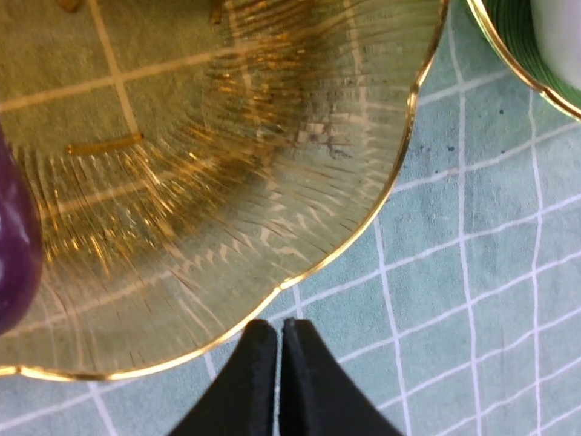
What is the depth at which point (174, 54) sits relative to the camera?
19.6 cm

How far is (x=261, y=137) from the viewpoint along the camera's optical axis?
21.6 cm

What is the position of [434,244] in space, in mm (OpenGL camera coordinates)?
(70, -13, -270)

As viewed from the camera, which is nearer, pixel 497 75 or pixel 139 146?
pixel 139 146

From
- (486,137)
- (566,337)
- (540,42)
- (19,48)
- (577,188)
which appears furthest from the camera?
(566,337)

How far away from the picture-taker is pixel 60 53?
181 millimetres

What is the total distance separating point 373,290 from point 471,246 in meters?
0.058

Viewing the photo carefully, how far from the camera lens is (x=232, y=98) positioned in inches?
8.21

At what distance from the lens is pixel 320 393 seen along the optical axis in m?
0.084

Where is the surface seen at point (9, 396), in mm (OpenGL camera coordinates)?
(-106, -68, -204)

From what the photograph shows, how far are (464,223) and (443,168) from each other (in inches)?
1.30

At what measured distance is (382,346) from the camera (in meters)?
0.274

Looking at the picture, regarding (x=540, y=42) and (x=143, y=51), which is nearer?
(x=143, y=51)

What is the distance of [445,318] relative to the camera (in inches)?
11.30

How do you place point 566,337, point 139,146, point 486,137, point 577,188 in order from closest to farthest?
point 139,146 < point 486,137 < point 577,188 < point 566,337

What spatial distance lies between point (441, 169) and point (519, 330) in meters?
0.118

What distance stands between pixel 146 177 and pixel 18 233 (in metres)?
0.058

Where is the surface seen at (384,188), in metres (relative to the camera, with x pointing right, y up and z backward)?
(0.035, 0.011, -0.205)

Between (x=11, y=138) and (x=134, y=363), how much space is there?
3.39 inches

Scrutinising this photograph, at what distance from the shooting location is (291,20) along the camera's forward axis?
0.208 m

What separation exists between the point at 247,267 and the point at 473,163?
127mm

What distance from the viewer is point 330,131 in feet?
0.710

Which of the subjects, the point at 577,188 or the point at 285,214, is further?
the point at 577,188
